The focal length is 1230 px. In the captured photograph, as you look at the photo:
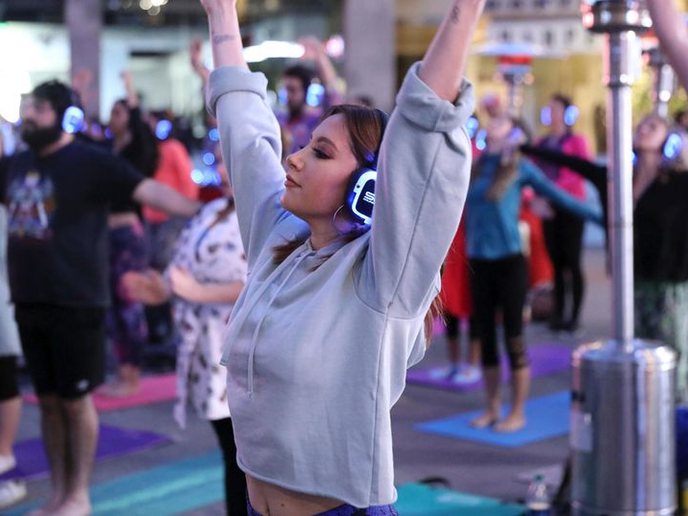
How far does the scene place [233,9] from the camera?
2.96 m

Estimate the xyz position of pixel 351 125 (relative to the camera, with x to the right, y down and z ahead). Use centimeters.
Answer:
(1, -27, 255)

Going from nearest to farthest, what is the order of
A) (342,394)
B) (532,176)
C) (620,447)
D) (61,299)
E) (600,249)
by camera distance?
(342,394)
(620,447)
(61,299)
(532,176)
(600,249)

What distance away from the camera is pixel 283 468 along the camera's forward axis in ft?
8.06

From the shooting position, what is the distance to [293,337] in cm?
243

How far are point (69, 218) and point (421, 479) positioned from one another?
2.42 m

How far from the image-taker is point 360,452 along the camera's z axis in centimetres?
242

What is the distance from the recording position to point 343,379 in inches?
95.0

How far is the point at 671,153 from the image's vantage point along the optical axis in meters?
6.84

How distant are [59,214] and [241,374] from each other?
320cm

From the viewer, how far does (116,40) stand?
21291mm

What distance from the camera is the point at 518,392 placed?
310 inches

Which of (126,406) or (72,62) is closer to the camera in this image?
(126,406)

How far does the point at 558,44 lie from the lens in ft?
68.4

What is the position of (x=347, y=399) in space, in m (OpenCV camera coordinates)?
(0.01, 0.28, 2.41)

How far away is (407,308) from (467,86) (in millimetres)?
445

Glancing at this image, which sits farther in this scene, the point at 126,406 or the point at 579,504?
the point at 126,406

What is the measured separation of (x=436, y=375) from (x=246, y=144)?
7010 mm

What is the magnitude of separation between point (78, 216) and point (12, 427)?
5.64 feet

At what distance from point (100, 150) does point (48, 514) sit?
67.7 inches

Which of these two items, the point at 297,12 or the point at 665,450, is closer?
the point at 665,450

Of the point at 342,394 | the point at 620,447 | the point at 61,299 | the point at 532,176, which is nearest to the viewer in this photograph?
the point at 342,394

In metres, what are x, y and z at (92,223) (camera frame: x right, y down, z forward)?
(-1.15, -0.16, 5.66)
